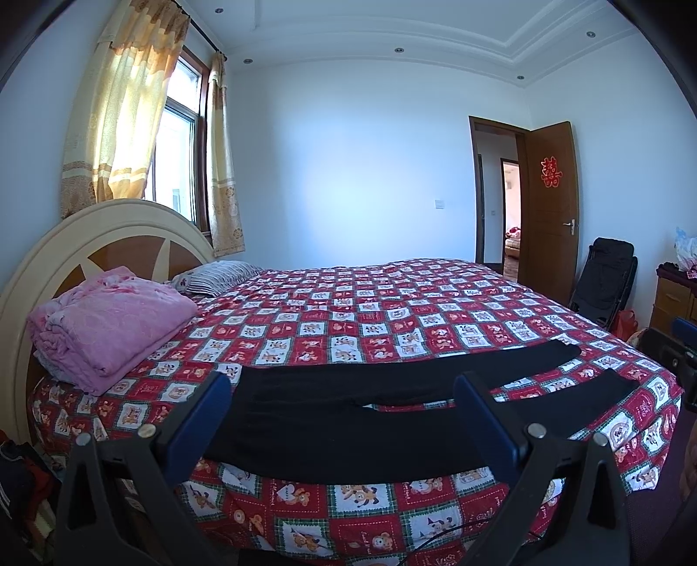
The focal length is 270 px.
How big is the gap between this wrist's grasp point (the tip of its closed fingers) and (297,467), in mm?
311

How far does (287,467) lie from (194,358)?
44.9 cm

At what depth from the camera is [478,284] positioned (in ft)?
3.869

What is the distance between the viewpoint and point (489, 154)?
362.0cm

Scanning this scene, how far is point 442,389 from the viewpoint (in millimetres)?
497

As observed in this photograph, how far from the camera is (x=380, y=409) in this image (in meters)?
0.465

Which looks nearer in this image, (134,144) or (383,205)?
(134,144)

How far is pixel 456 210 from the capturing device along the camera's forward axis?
2.509m

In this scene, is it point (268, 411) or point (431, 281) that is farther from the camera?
point (431, 281)

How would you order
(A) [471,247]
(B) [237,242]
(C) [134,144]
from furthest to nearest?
(A) [471,247] → (B) [237,242] → (C) [134,144]

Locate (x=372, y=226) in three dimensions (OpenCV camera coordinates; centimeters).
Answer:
(31.9, -70.2, 256.9)

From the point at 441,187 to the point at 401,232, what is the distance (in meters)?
0.659

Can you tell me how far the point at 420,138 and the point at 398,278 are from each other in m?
1.841

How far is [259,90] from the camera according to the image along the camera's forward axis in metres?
2.103

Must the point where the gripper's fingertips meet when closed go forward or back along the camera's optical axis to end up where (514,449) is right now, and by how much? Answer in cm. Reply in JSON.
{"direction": "back", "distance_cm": 7.1}

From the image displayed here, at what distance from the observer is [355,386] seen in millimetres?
534

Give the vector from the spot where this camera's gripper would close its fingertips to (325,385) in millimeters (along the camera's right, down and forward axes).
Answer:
(-31, 150, 408)

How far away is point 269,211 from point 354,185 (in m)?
0.882

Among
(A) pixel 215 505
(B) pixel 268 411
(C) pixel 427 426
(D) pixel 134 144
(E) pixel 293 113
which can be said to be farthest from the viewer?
(E) pixel 293 113

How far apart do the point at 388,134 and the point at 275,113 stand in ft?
3.847

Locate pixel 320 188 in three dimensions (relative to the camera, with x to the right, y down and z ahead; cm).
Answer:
(-19.6, -106.3, 245.6)

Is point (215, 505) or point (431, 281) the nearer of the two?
point (215, 505)

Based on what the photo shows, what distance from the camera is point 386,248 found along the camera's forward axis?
2.633 meters

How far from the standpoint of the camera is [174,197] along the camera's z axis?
154.9 centimetres

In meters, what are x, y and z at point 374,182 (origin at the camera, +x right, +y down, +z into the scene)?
(0.338, -1.125, 2.443)

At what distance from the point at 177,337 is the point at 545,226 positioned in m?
3.308

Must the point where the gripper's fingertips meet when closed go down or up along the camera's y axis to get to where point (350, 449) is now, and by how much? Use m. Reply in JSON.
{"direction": "down", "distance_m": 0.202}
